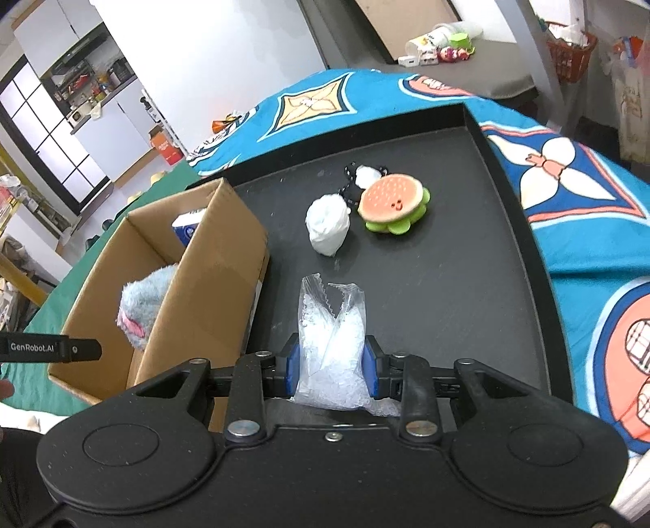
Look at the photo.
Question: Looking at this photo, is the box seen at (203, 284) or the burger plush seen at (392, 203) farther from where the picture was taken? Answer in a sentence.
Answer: Looking at the box seen at (203, 284) and the burger plush seen at (392, 203), the one further back is the burger plush.

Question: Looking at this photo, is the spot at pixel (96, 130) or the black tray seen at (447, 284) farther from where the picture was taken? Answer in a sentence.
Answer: Looking at the spot at pixel (96, 130) and the black tray seen at (447, 284), the one further back is the spot at pixel (96, 130).

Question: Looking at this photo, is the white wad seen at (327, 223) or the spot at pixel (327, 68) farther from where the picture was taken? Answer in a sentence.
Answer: Looking at the white wad seen at (327, 223) and the spot at pixel (327, 68), the one further back is the spot at pixel (327, 68).

